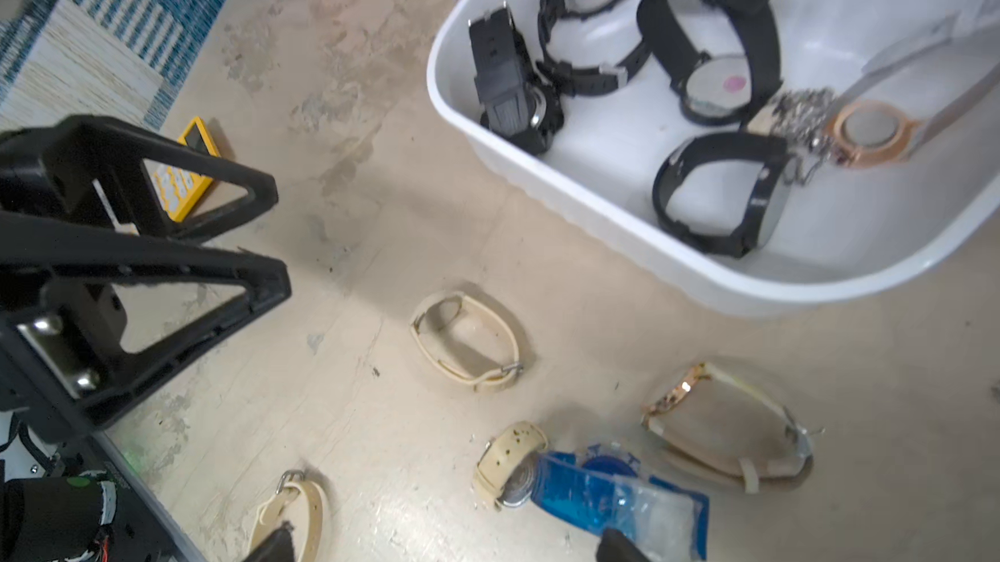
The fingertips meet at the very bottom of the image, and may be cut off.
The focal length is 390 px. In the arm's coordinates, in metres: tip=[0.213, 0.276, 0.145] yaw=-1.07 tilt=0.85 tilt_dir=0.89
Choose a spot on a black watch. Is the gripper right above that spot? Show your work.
Black watch: at (724, 86)
Spot straight below the gripper: (543, 510)
Offset right in the image ≈ 0.118 m
Offset up in the image ≈ 0.216 m
Image right, in the arm's axes = (cos(yaw), sin(yaw)) = (cos(-1.07), sin(-1.07)) = (0.480, -0.877)
Image up, in the arm's axes = (-sin(yaw), cos(yaw)) = (0.877, 0.480)
Move = offset right * image right + offset up * image up = 0.118 * (0.480, -0.877) + 0.216 * (0.877, 0.480) = (0.246, 0.000) m
New position = tip + move = (0.213, 0.276) + (0.246, 0.000) = (0.459, 0.276) m
Length of the move = sqrt(0.246^2 + 0.000^2) = 0.246 m
Lined up (within 0.02 m)? 0.246 >= 0.02, so no
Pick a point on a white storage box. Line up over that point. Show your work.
White storage box: at (869, 226)
Spot straight below the gripper: (543, 510)
Offset right in the image ≈ 0.162 m
Offset up in the image ≈ 0.125 m
Image right, in the arm's axes = (cos(yaw), sin(yaw)) = (cos(-1.07), sin(-1.07)) = (0.480, -0.877)
Image up, in the arm's axes = (-sin(yaw), cos(yaw)) = (0.877, 0.480)
Move = offset right * image right + offset up * image up = 0.162 * (0.480, -0.877) + 0.125 * (0.877, 0.480) = (0.187, -0.082) m
New position = tip + move = (0.213, 0.276) + (0.187, -0.082) = (0.400, 0.194) m
Length of the move = sqrt(0.187^2 + (-0.082)^2) = 0.204 m
Lined up before moving (within 0.02 m)? 0.204 >= 0.02, so no
